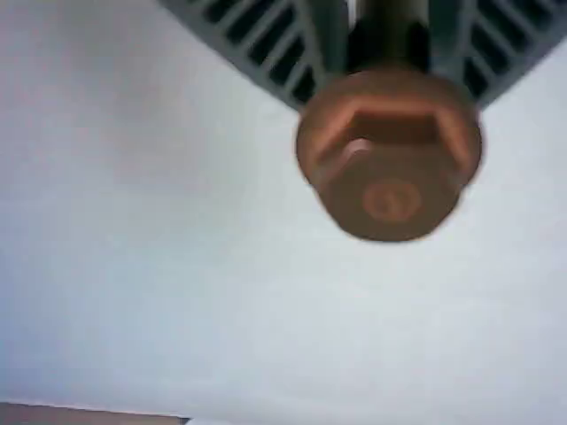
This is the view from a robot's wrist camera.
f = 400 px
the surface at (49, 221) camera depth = 274mm
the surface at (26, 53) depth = 284mm
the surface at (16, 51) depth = 283mm
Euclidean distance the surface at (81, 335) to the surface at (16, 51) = 202mm
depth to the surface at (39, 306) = 268mm
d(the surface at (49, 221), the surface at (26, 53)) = 121mm
